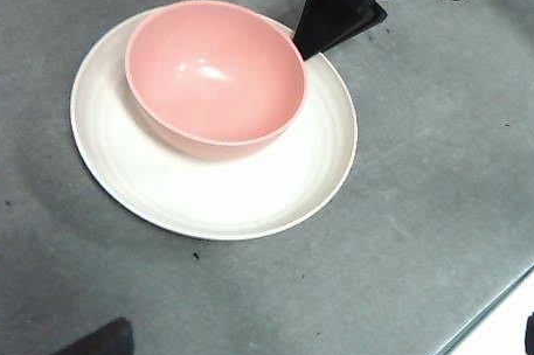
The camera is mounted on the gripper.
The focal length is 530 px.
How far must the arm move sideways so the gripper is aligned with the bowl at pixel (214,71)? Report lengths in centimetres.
left 9.5
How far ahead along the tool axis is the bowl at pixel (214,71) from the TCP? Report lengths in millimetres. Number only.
332
